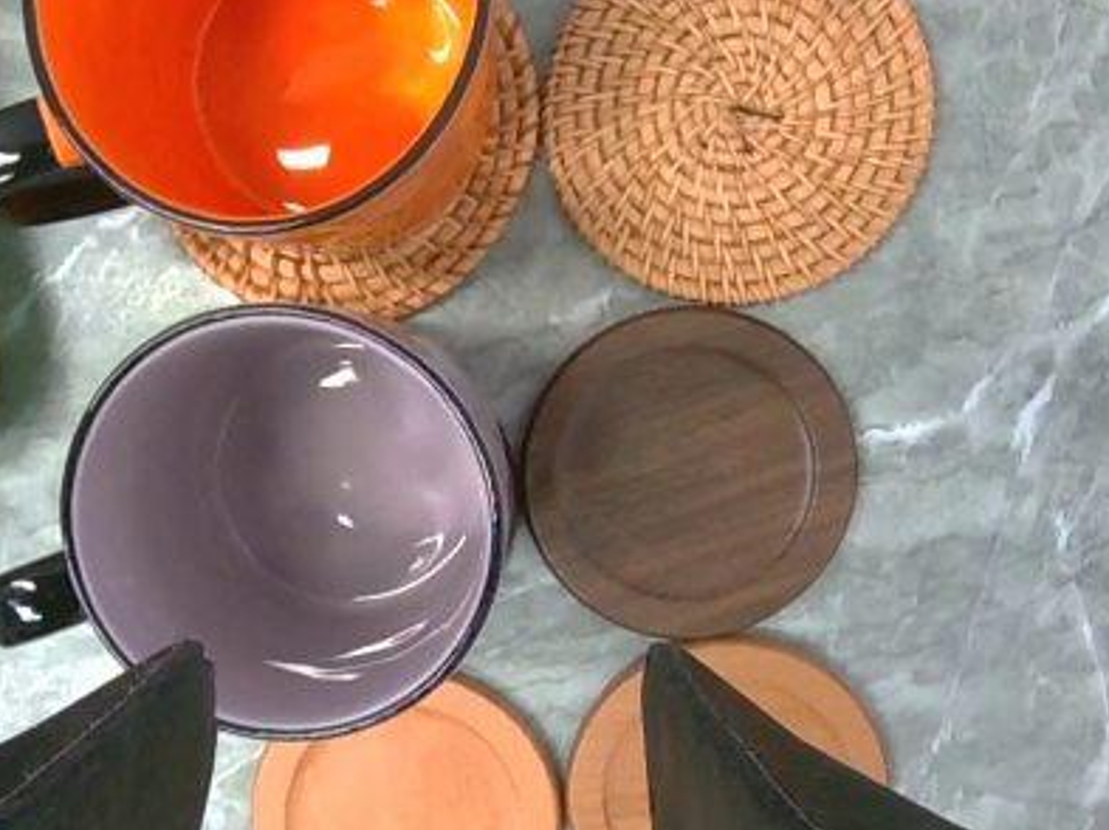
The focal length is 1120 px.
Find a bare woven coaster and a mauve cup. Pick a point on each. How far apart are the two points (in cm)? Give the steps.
Bare woven coaster: pixel (740, 105), depth: about 28.3 cm
Mauve cup: pixel (289, 515), depth: about 30.4 cm
Difference across the image: about 15.8 cm
Depth difference = 30.4 - 28.3 = 2.1 cm
Total distance = sqrt(difference across the image^2 + depth difference^2) = sqrt(15.8^2 + 2.1^2) = 15.9 cm
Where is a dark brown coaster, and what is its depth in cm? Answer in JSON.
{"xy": [689, 472], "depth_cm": 29.9}
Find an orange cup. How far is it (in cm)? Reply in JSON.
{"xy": [261, 29], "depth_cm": 28.0}
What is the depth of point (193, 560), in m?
0.272
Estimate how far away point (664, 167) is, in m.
0.287
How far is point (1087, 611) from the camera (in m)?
0.303
